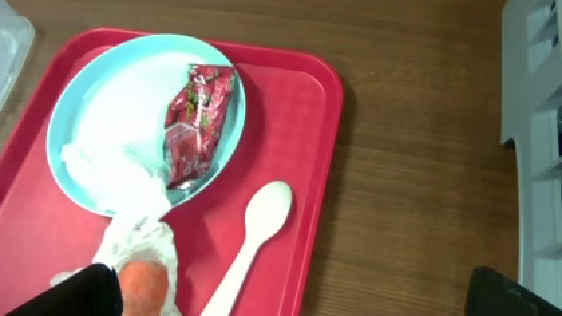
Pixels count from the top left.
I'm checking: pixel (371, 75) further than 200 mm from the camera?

yep

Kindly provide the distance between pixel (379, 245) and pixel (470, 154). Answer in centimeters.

Close to 11.0 cm.

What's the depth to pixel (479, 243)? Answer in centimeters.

33.4 cm from the camera.

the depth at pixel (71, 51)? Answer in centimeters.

44.8 cm or so.

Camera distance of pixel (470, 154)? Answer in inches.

The camera is 14.2 in from pixel (470, 154).

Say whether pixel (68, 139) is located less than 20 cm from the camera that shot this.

nope

